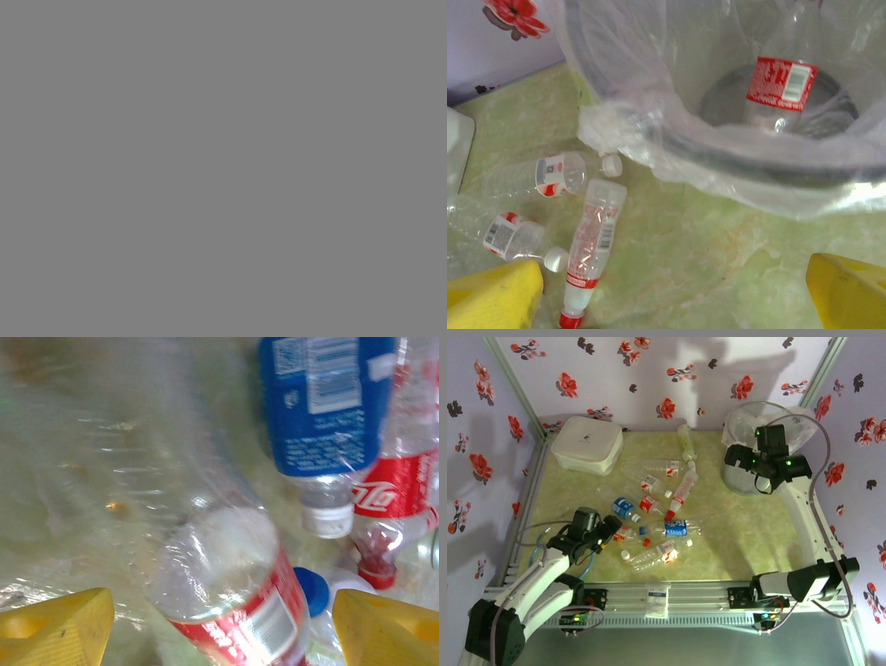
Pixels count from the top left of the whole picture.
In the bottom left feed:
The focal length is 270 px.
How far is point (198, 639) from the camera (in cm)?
10.1
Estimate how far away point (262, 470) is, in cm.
17.2
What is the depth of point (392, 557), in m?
0.226
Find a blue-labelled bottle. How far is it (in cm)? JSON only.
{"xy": [322, 398], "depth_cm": 11.7}
